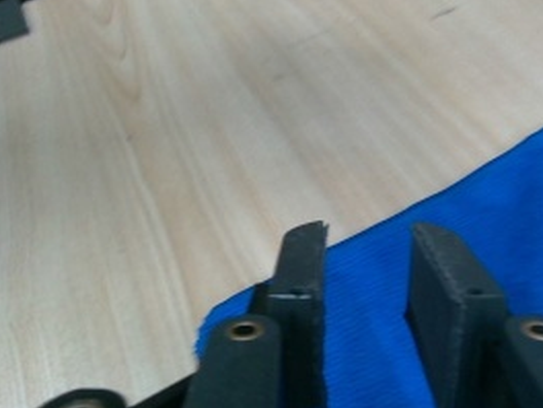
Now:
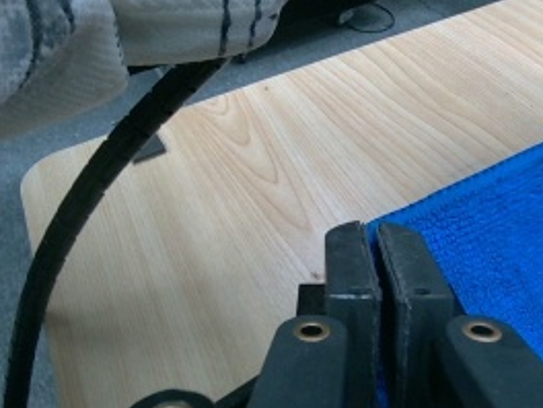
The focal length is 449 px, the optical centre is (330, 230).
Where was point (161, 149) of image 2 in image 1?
[25, 29]
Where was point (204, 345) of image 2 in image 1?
[16, 196]
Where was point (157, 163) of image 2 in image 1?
[19, 44]
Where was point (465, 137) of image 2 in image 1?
[319, 9]
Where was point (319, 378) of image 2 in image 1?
on the gripper
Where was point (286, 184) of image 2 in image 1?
[131, 59]
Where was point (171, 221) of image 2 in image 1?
[18, 94]
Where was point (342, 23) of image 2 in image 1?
out of view
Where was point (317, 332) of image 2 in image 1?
on the gripper
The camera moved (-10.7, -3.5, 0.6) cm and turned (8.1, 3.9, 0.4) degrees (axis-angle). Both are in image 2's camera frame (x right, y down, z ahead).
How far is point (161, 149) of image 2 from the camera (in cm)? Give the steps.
Same point in image 1: (25, 29)
Lens distortion: small
With the camera's turn undone = (25, 29) rotated by (-8.1, -3.9, -0.4) degrees = (-5, 96)
Parallax in x = -5 − 161 = -166 px
Pixels from centre = -5 − 330 = -335 px
Depth = (focal length × move right − pixels from centre × move ahead) ÷ parallax = (449 × (-10.7) − (-335) × 0.6) ÷ (-166) = (-4804.3 − (-201)) ÷ (-166) = -4603.3 ÷ (-166) = 27.7 cm
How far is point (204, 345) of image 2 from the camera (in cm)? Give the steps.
Same point in image 1: (16, 196)
Lens distortion: small
With the camera's turn undone = (16, 196) rotated by (-8.1, -3.9, -0.4) degrees = (-32, 262)
Parallax in x = -32 − 204 = -236 px
Pixels from centre = -32 − 330 = -362 px
Depth = (focal length × move right − pixels from centre × move ahead) ÷ parallax = (449 × (-10.7) − (-362) × 0.6) ÷ (-236) = (-4804.3 − (-217.2)) ÷ (-236) = -4587.1 ÷ (-236) = 19.4 cm
